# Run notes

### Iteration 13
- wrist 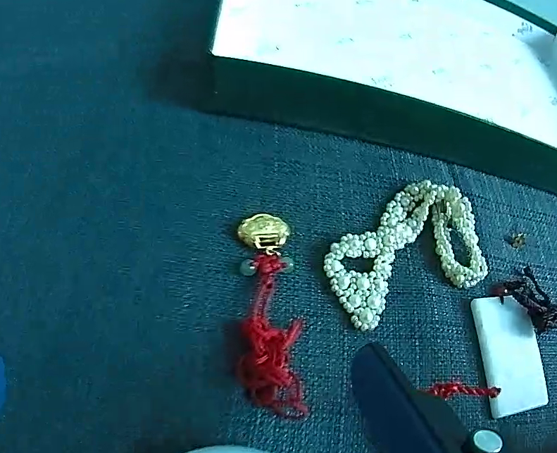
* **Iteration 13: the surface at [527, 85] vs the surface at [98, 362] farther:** the surface at [527, 85]
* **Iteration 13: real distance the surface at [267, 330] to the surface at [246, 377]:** 1.8 centimetres

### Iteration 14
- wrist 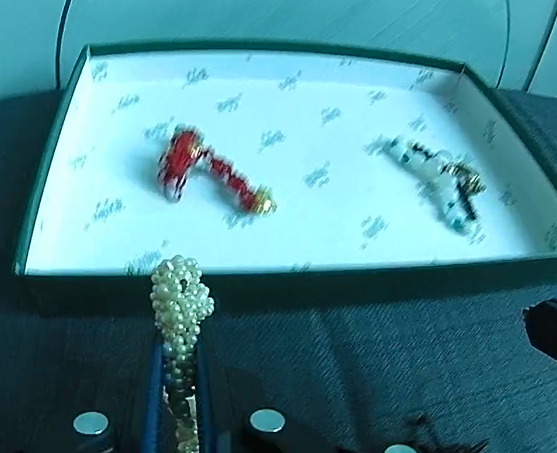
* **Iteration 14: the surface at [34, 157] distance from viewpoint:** 24.4 centimetres
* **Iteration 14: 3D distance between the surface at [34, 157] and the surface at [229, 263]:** 14.9 centimetres
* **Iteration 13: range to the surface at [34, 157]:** 17.5 centimetres
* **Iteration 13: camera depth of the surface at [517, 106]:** 28.1 centimetres
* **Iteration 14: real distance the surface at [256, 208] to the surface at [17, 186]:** 14.4 centimetres
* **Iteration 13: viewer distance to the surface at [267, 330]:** 14.7 centimetres
